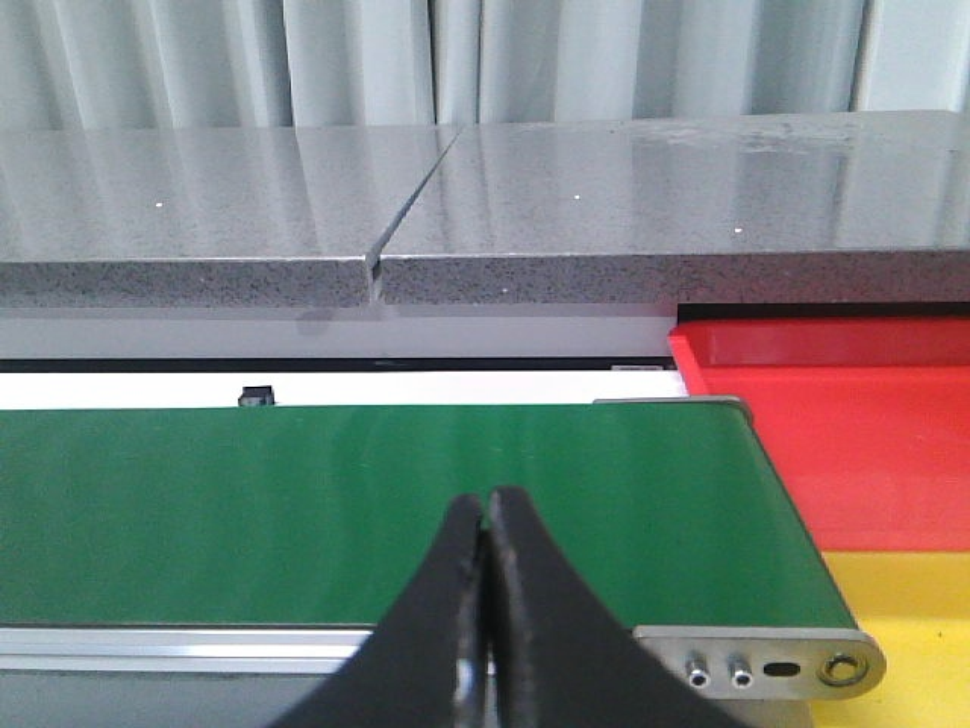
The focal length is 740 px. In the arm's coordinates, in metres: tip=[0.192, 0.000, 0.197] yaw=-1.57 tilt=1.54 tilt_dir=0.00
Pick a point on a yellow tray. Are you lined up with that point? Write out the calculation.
Yellow tray: pixel (907, 598)
Spot straight below the gripper: below the image
Gap right in the image ≈ 0.179 m
Gap up in the image ≈ 0.172 m
Image right, in the arm's axes = (cos(yaw), sin(yaw)) = (cos(-1.57), sin(-1.57)) = (0.001, -1.000)
Image up, in the arm's axes = (-sin(yaw), cos(yaw)) = (1.000, 0.001)
Move = gap right * image right + gap up * image up = 0.179 * (0.001, -1.000) + 0.172 * (1.000, 0.001) = (0.172, -0.179) m
Target = tip + move = (0.192, 0.000) + (0.172, -0.179) = (0.364, -0.179) m
Length of the move = sqrt(0.172^2 + (-0.179)^2) = 0.248 m
Lined up (within 0.02 m)? 0.248 >= 0.02, so no
